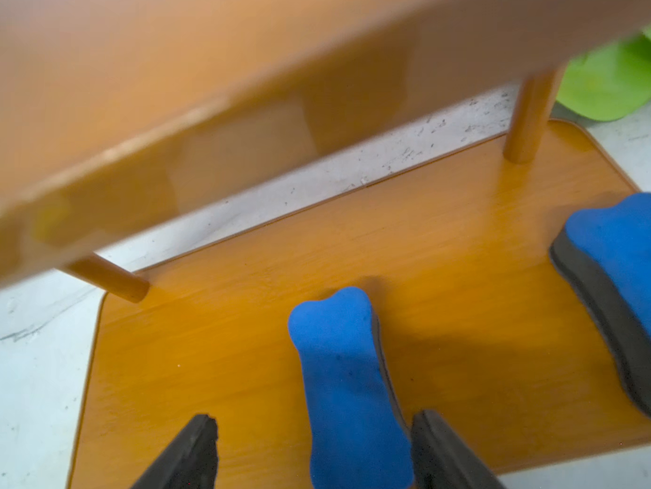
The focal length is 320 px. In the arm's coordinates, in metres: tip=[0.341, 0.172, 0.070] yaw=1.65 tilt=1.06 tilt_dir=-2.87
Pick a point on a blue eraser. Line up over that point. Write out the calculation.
Blue eraser: at (346, 387)
Spot straight below the gripper: (333, 435)
Error right in the image ≈ 0.005 m
Error up in the image ≈ 0.016 m
Image right, in the arm's axes = (cos(yaw), sin(yaw)) = (cos(1.65), sin(1.65)) = (-0.079, 0.997)
Image up, in the arm's axes = (-sin(yaw), cos(yaw)) = (-0.997, -0.079)
Move = error right × image right + error up × image up = 0.005 × (-0.079, 0.997) + 0.016 × (-0.997, -0.079) = (-0.016, 0.004) m
New position = tip + move = (0.341, 0.172) + (-0.016, 0.004) = (0.325, 0.176) m
Length of the move = √((-0.016)² + 0.004²) = 0.016 m
Lined up before moving (within 0.02 m)? 0.016 < 0.02, so yes
